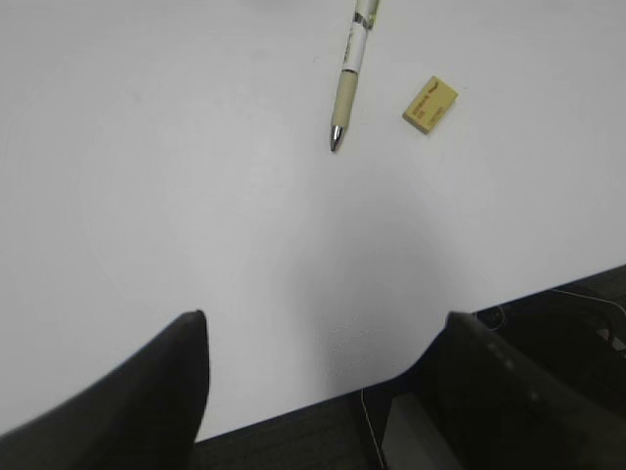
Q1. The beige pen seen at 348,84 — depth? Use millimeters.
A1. Around 305 mm.

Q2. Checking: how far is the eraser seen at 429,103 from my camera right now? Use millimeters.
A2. It's 297 mm away.

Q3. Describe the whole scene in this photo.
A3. A white tabletop is seen from above, with a pen and a small yellowish block with printing on it lying near the top. Two dark, blurry gripper fingers reach in from the bottom. A dark area with some thin cables is visible beyond the table's edge at the lower right.

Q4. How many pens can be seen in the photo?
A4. There is one pen.

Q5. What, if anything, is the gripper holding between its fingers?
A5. The gripper isn't holding anything.

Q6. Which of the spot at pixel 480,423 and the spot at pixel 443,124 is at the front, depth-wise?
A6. Pretty sure it's the spot at pixel 480,423.

